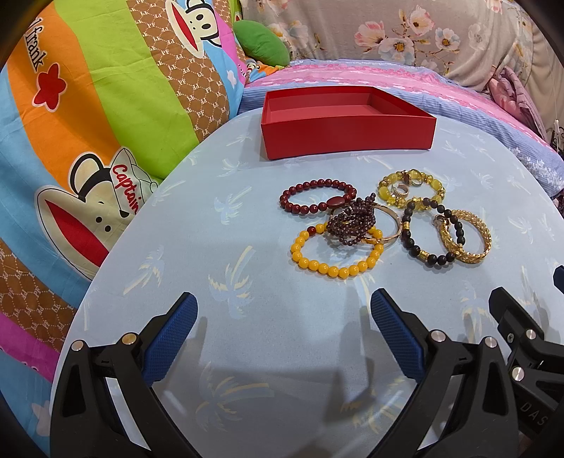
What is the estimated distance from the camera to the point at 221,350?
116 mm

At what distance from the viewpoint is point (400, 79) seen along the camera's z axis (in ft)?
1.901

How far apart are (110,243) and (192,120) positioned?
0.833 feet

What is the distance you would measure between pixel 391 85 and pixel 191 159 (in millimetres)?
575

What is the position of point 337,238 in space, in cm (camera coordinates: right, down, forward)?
(4.4, 0.7, 16.7)

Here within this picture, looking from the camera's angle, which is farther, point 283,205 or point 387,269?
point 283,205

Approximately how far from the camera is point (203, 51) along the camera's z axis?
33.0 cm

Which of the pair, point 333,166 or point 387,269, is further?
point 333,166

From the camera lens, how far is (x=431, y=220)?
0.539 feet

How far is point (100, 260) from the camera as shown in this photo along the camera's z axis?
0.215 m

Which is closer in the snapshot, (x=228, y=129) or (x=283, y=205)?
(x=283, y=205)

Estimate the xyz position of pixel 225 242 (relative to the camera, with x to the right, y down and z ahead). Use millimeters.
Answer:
(-48, 11, 179)

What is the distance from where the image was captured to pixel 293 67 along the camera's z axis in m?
0.847

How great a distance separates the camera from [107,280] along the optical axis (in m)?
0.160

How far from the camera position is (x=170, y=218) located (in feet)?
0.691

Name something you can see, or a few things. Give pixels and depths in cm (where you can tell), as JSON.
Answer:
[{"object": "yellow stone bracelet", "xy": [384, 192]}, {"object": "gold chain bracelet", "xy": [485, 235]}, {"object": "round blue-clothed table", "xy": [229, 218], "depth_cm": 19.8}, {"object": "green cushion", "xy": [261, 42], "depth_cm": 69.2}, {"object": "empty red box", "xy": [345, 141], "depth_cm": 24.6}]

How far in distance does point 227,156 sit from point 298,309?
239 millimetres

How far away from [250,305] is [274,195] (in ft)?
0.380
